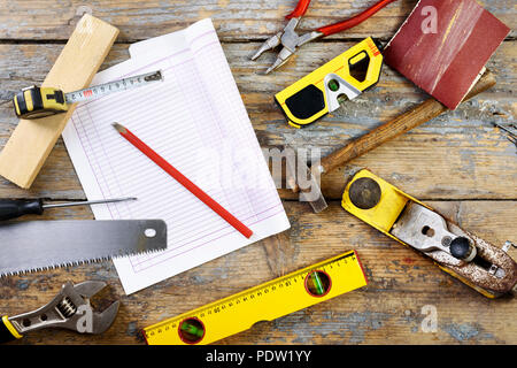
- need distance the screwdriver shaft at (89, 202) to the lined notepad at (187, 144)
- 14.4cm
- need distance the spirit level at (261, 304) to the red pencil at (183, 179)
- 18.6cm
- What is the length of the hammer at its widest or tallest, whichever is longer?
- 28.3cm
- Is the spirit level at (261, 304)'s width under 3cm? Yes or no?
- No
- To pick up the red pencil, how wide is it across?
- 1.0cm
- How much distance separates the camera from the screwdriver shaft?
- 85.4cm
